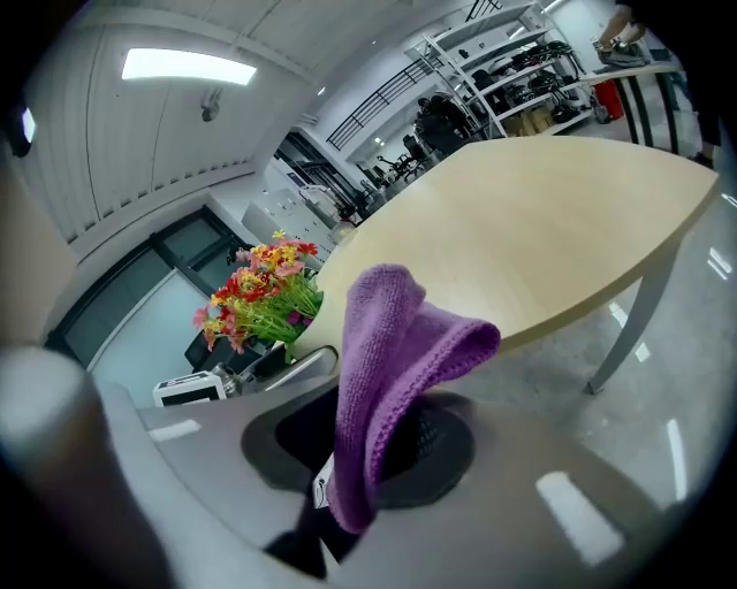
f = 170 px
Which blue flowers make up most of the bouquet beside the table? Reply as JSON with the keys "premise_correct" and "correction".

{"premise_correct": false, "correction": "The flowers are mostly red, yellow and pink, not blue."}

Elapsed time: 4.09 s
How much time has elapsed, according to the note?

4.09 s

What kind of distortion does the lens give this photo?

Fisheye, wide-angle distortion

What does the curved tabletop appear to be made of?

It seems to be made of light-coloured wood or a wood-look laminate.

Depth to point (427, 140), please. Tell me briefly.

1.4 metres.

